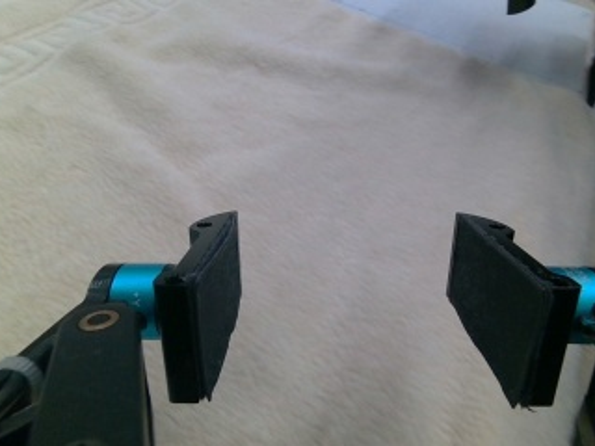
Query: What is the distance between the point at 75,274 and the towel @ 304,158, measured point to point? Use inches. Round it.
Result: 5 inches
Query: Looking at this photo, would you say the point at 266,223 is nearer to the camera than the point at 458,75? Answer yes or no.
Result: yes
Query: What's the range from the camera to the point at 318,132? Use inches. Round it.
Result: 10 inches
